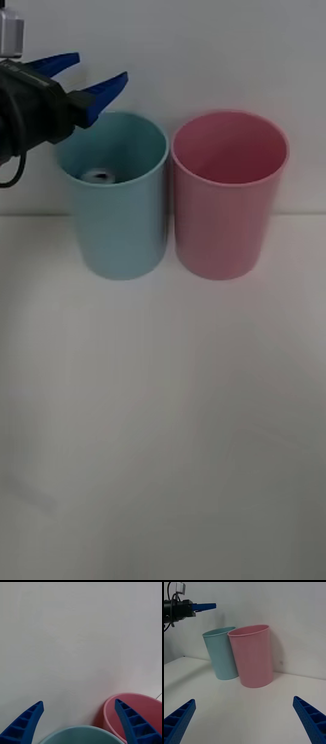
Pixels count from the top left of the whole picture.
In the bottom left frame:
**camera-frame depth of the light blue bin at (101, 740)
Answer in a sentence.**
Seen from the camera, the light blue bin at (101, 740) lies at a depth of 243 millimeters.

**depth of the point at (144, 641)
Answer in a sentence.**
Seen from the camera, the point at (144, 641) lies at a depth of 367 millimeters.

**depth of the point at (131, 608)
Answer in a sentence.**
Seen from the camera, the point at (131, 608) lies at a depth of 279 millimeters.

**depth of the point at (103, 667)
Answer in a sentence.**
Seen from the camera, the point at (103, 667) lies at a depth of 278 millimeters.

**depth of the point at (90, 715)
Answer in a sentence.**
Seen from the camera, the point at (90, 715) lies at a depth of 300 millimeters.

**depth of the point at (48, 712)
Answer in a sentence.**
Seen from the camera, the point at (48, 712) lies at a depth of 216 millimeters.

